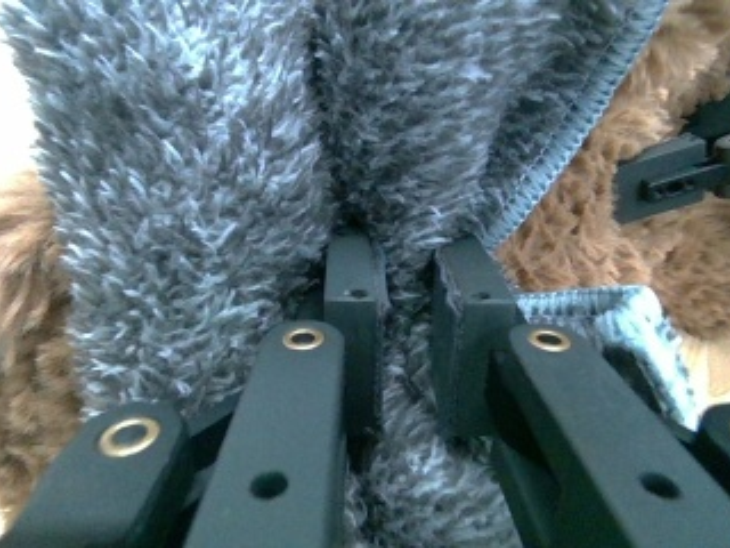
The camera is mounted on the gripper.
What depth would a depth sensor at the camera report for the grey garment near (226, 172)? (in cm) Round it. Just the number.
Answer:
10
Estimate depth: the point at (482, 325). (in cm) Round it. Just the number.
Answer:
8
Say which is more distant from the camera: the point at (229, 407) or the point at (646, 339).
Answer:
point at (646, 339)
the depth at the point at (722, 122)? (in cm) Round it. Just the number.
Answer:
20
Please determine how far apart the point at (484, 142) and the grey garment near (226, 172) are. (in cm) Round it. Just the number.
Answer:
5
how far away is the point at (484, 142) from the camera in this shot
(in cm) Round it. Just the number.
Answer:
10
